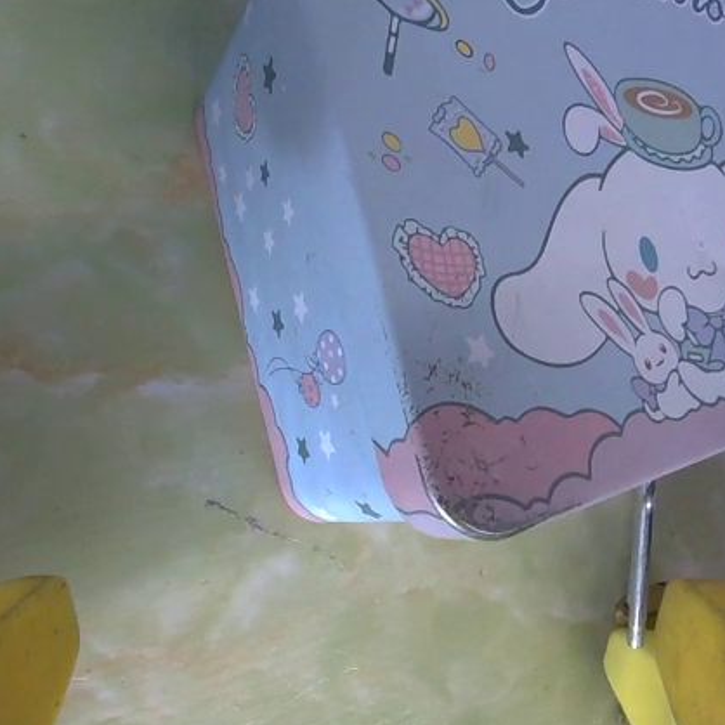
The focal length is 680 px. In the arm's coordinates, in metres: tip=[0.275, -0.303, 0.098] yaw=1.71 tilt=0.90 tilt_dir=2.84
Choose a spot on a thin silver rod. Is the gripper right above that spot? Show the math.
Thin silver rod: pixel (640, 621)
Where the gripper would land: (204, 560)
Error right in the picture ≈ 0.125 m
Error up in the picture ≈ -0.016 m
Picture right, in the arm's axes = (cos(yaw), sin(yaw)) = (cos(1.71), sin(1.71)) = (-0.139, 0.990)
Picture up, in the arm's axes = (-sin(yaw), cos(yaw)) = (-0.990, -0.139)
Move = error right × picture right + error up × picture up = 0.125 × (-0.139, 0.990) + (-0.016) × (-0.990, -0.139) = (-0.002, 0.126) m
New position = tip + move = (0.275, -0.303) + (-0.002, 0.126) = (0.273, -0.177) m
Distance to move = √((-0.002)² + 0.126²) = 0.126 m
Lined up (within 0.02 m)? 0.126 ≥ 0.02, so no
